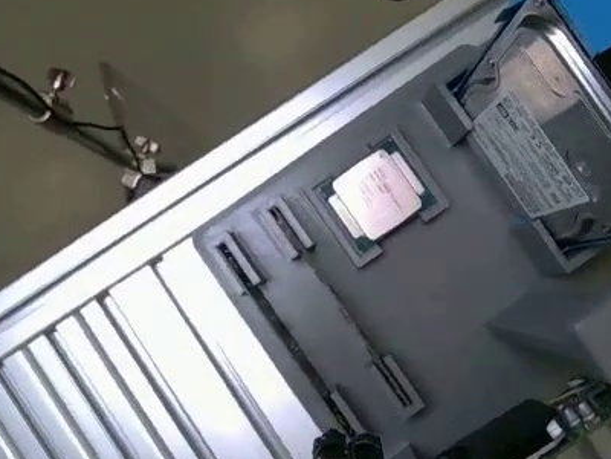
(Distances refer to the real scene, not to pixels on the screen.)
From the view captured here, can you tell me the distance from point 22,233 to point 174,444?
1.01 meters

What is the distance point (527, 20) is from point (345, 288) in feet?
0.58

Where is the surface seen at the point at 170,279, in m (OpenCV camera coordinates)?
(-0.084, 0.031, 0.370)

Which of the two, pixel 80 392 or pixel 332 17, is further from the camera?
pixel 332 17

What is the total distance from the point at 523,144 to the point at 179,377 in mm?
232

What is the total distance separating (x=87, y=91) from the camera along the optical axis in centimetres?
125.0

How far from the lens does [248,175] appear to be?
0.37 m

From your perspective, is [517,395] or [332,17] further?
[332,17]

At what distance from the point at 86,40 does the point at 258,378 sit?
110.7cm

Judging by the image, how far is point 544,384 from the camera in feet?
1.13

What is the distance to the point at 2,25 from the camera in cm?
127.4

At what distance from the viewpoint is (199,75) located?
1246 millimetres

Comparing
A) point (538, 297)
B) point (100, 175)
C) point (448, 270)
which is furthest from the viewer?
point (100, 175)

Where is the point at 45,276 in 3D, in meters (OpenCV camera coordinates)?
(-0.160, 0.029, 0.364)

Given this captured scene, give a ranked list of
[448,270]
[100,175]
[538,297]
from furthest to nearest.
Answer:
[100,175] → [448,270] → [538,297]

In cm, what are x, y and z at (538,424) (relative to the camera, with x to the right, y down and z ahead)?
(11.1, 9.3, 28.0)

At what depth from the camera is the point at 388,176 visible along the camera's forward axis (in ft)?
1.14

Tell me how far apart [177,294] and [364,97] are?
0.542ft

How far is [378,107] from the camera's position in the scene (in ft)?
1.20

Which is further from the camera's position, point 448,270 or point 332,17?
point 332,17

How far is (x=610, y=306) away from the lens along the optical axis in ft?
0.72

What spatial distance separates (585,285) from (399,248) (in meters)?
0.11

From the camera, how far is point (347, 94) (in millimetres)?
379
